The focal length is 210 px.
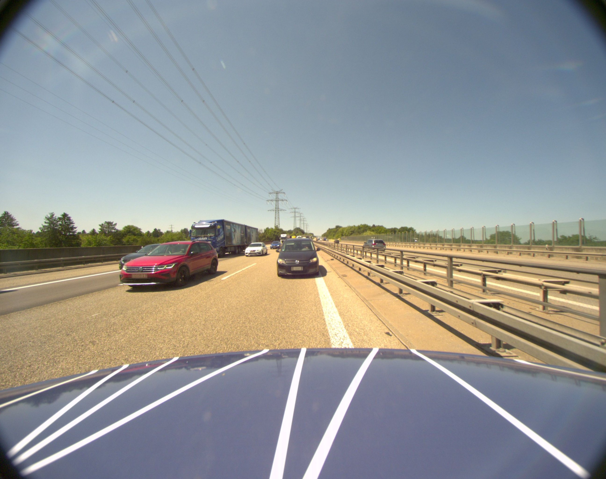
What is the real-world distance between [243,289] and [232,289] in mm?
374

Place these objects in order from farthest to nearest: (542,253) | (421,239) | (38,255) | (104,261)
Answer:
1. (421,239)
2. (542,253)
3. (104,261)
4. (38,255)

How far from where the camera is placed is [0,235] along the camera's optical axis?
77073mm

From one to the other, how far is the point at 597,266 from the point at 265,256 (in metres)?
26.1

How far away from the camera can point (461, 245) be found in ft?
107

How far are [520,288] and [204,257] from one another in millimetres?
10042

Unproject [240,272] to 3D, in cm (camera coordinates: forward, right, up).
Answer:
(1146, -342, -163)

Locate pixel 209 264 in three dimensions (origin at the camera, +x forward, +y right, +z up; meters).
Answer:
(9.84, -4.36, -1.03)

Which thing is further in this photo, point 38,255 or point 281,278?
point 38,255

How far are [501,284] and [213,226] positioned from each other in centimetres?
2042

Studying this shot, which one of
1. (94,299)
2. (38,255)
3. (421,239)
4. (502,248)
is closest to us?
(94,299)

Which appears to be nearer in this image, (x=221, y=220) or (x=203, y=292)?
(x=203, y=292)

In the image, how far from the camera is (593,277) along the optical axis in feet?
32.0

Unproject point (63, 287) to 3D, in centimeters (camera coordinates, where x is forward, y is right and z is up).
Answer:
(861, -975, -185)

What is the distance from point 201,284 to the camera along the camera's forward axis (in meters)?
8.52

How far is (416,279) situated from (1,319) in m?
11.5

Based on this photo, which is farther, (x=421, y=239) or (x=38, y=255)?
(x=421, y=239)

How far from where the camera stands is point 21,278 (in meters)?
11.3

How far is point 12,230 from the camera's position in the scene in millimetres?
79975

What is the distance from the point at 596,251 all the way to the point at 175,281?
30.0m

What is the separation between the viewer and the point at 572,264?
1587cm

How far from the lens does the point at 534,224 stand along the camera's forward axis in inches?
886

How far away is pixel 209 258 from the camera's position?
985 centimetres
